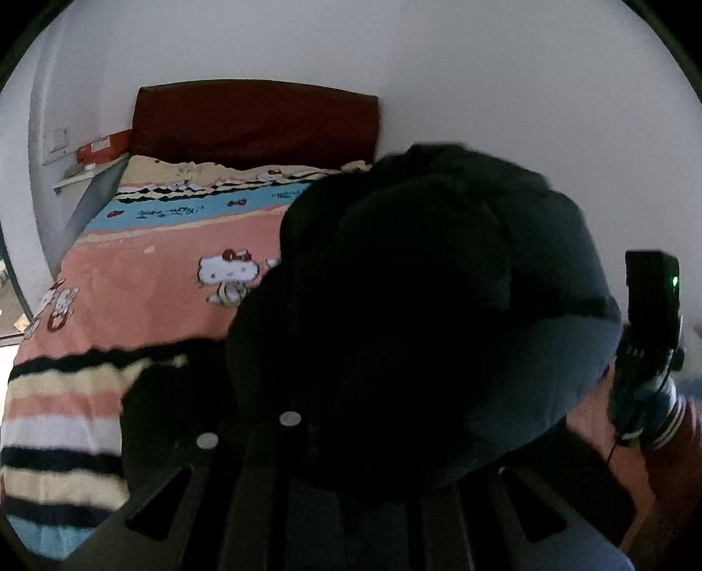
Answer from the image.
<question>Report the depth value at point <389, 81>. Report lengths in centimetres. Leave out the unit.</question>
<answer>130.9</answer>
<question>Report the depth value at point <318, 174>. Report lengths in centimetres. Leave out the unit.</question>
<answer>122.3</answer>
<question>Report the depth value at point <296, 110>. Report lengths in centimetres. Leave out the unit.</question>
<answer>120.1</answer>
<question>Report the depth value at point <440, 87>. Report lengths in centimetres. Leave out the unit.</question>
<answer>100.6</answer>
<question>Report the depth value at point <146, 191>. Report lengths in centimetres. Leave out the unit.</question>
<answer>83.7</answer>
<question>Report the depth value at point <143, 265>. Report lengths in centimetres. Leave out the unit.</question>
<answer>47.9</answer>
